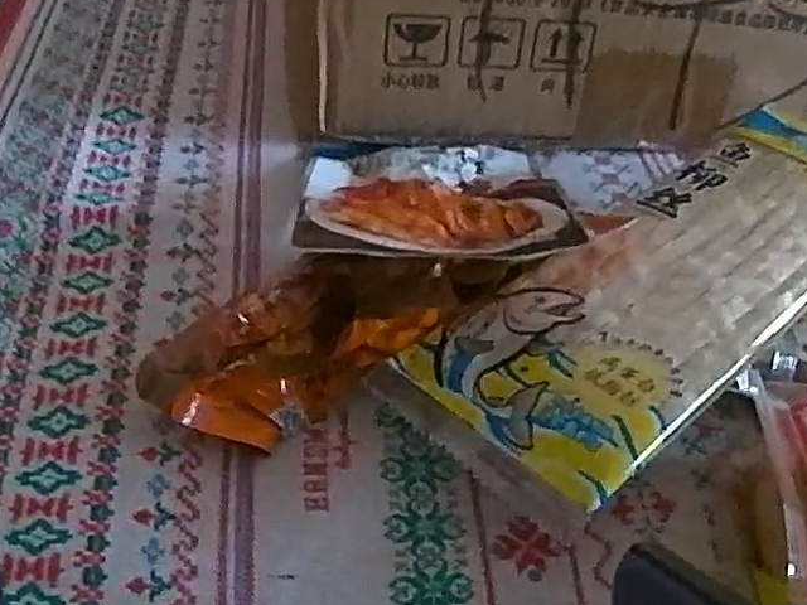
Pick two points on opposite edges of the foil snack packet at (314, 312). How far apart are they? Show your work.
Actual span ≈ 3.3 cm
Opposite edges: (288, 274), (360, 378)
Apparent span = √((360 − 288)² + (378 − 274)²) = 126 px
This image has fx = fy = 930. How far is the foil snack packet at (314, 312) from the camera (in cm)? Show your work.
Depth = focal length × actual span ÷ apparent span = 930 × 3.3 ÷ 126 = 24.4 cm
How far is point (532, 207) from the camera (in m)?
0.25
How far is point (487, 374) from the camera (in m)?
0.22
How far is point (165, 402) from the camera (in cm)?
22.0
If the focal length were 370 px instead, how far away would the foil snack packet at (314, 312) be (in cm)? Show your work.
Depth = focal length × actual span ÷ apparent span = 370 × 3.3 ÷ 126 = 9.7 cm
